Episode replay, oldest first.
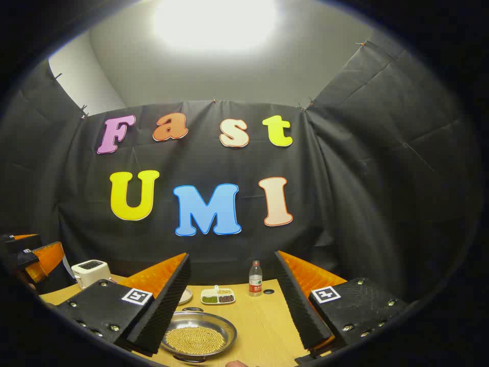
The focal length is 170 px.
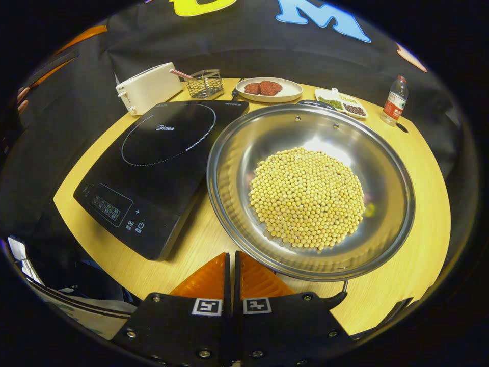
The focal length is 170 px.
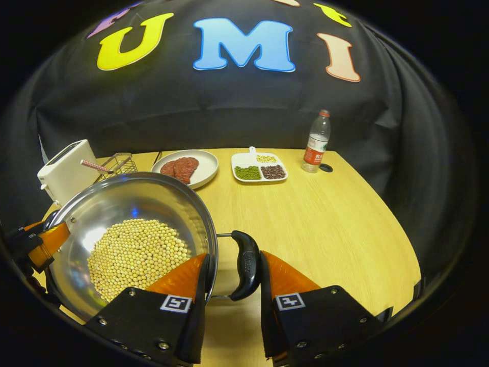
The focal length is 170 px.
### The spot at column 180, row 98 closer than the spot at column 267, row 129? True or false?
True

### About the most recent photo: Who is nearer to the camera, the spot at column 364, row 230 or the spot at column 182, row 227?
The spot at column 182, row 227

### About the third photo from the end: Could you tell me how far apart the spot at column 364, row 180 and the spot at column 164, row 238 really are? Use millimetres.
1095 millimetres

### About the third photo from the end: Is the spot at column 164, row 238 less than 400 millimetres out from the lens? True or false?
False

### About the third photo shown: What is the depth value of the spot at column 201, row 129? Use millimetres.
574 millimetres

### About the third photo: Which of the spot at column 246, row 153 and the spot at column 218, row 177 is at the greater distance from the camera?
The spot at column 246, row 153

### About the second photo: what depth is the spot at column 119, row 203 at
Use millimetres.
183 millimetres

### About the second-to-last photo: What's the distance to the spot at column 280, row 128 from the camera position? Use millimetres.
250 millimetres

